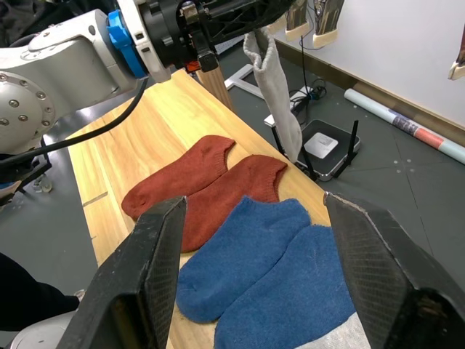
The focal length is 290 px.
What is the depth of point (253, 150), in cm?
42.3
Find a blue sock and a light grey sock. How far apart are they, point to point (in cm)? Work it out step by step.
Blue sock: pixel (245, 247), depth ≈ 31.9 cm
Light grey sock: pixel (260, 49), depth ≈ 25.7 cm
Difference across the image ≈ 19.7 cm
Depth difference = 31.9 − 25.7 = 6.2 cm
Distance = √(difference across the image² + depth difference²) = √(19.7² + 6.2²) = 20.7 cm
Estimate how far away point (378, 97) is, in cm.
115.2
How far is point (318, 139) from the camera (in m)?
1.10
